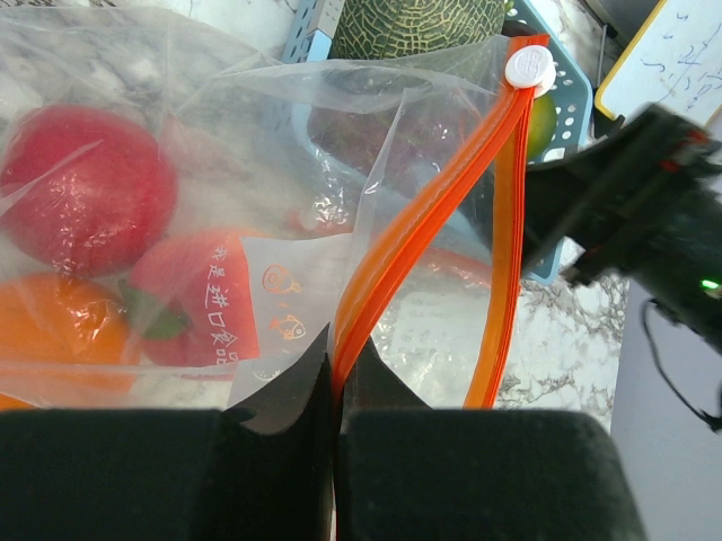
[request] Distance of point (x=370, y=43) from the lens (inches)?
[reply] 10.5
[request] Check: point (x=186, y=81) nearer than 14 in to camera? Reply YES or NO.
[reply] YES
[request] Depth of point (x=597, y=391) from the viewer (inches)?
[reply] 27.0
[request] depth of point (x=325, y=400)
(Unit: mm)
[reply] 82
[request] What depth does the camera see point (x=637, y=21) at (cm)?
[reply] 62.8
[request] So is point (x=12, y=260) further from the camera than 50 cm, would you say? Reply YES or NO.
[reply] NO
